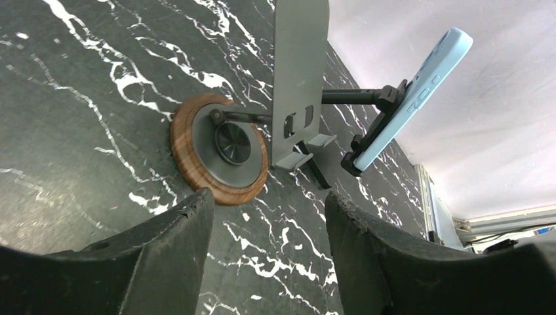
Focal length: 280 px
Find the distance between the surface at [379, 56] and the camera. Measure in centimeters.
54.0 cm.
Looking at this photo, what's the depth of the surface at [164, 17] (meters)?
0.232 m.
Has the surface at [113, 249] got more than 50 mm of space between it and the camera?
Yep.
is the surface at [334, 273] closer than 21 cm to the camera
Nope.
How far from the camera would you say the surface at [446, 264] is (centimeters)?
4.6 cm.
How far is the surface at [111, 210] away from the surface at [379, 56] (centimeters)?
53.5 cm.
